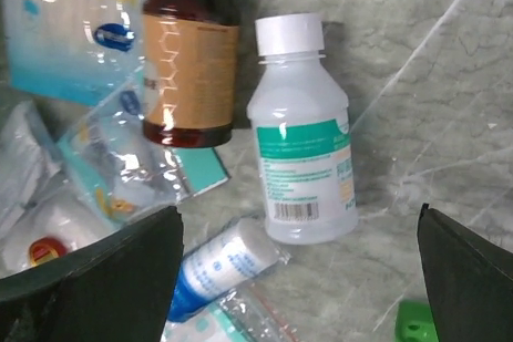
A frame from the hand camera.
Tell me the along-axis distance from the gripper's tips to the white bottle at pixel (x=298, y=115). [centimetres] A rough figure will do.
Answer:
5 centimetres
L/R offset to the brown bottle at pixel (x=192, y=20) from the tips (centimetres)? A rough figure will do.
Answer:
left: 5 centimetres
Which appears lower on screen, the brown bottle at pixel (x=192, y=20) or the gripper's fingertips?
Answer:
the gripper's fingertips
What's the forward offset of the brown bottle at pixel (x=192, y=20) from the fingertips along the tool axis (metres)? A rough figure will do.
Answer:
0.08 metres
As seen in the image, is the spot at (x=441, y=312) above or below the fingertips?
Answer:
below
